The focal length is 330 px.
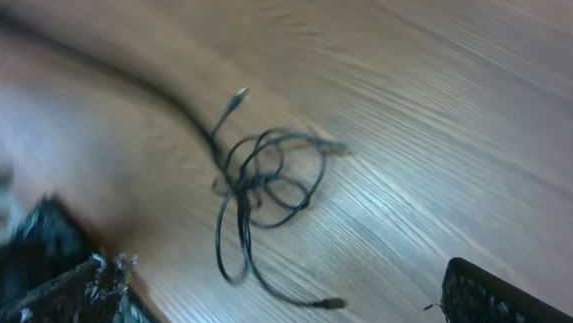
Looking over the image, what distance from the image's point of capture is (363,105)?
1.538ft

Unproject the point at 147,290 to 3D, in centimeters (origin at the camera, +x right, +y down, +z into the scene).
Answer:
(-21.1, 19.5, 49.2)

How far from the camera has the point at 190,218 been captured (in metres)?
0.498

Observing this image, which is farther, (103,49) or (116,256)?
(103,49)

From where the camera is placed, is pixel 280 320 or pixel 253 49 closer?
pixel 280 320

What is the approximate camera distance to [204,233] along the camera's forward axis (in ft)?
1.600

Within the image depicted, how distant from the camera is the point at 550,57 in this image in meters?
0.423

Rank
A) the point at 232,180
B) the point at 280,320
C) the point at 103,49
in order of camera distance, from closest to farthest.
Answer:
the point at 280,320 < the point at 232,180 < the point at 103,49

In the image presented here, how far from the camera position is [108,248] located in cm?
52.1

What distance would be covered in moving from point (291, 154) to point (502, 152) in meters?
0.279

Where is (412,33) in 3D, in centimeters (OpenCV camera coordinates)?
(18.7, -18.9, 47.2)

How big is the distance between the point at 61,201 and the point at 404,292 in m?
0.567

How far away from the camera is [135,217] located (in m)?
0.520

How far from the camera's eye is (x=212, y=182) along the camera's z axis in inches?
19.67

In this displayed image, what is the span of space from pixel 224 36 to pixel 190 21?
77mm

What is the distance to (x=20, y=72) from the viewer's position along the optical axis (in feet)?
2.098

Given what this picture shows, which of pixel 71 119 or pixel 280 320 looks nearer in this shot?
pixel 280 320

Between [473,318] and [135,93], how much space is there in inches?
23.49

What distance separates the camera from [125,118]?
1.835 ft

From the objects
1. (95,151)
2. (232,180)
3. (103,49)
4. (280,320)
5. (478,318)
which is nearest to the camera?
(478,318)

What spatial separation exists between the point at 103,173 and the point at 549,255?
653 mm

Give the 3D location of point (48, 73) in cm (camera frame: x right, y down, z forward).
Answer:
(-46.4, -17.1, 62.2)

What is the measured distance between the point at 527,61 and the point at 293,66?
323 millimetres
